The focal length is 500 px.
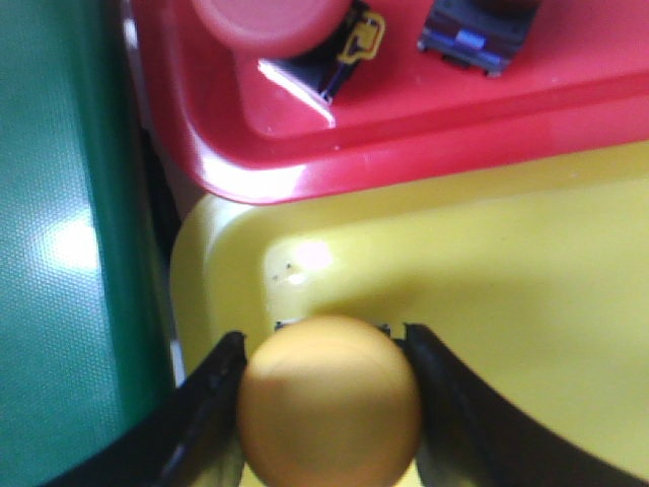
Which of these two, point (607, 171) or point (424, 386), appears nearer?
point (424, 386)

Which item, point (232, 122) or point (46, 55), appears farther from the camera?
point (232, 122)

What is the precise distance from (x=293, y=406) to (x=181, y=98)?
0.352 ft

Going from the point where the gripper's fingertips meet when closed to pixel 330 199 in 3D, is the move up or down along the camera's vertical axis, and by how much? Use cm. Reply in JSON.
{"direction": "up", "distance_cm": 4.3}

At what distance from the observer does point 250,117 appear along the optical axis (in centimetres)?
18.9

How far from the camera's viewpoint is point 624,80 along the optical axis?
17.6cm

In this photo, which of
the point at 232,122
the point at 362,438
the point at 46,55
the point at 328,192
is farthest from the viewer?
the point at 232,122

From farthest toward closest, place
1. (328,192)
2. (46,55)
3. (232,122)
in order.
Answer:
1. (232,122)
2. (328,192)
3. (46,55)

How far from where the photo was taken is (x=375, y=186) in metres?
0.16

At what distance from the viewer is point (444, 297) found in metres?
0.19

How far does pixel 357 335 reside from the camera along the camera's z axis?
99 mm

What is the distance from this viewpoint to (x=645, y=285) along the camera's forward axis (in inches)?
7.18

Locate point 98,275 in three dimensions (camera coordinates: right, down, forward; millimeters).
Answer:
(-56, 11, 126)

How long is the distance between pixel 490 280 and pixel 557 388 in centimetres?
4.6

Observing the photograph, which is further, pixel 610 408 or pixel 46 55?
pixel 610 408

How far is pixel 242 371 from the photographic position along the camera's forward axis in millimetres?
99

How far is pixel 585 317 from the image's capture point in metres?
0.18

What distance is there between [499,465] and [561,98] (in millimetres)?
142

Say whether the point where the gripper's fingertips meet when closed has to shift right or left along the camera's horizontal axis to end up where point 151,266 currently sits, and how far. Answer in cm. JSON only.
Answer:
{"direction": "left", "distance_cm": 4.9}

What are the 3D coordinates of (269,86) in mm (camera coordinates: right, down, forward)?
(-19, -54, 187)

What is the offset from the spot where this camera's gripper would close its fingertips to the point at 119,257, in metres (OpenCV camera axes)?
(-0.054, -0.025, 0.011)

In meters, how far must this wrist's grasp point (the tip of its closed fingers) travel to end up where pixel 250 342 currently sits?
0.07

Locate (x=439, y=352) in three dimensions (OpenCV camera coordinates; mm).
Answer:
(23, 24, 98)

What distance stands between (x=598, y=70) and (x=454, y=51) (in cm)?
5.7

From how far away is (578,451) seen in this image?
0.07 m

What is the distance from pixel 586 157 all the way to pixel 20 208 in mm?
175
